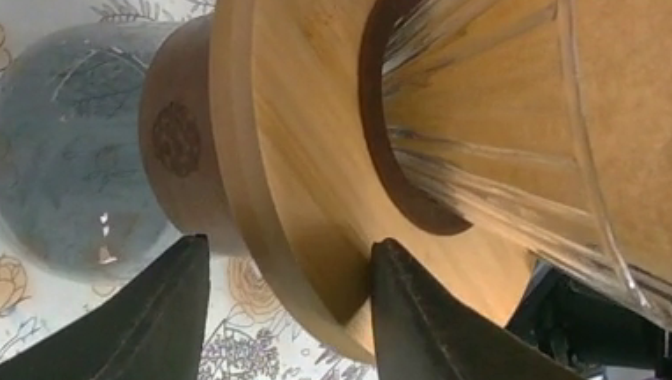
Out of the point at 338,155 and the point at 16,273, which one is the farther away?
The point at 16,273

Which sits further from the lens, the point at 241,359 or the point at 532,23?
The point at 241,359

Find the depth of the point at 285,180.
135mm

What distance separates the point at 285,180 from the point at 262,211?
7mm

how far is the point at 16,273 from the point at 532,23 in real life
191mm

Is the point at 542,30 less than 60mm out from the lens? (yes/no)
No

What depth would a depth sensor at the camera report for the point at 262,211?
134mm

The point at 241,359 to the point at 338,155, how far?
190mm

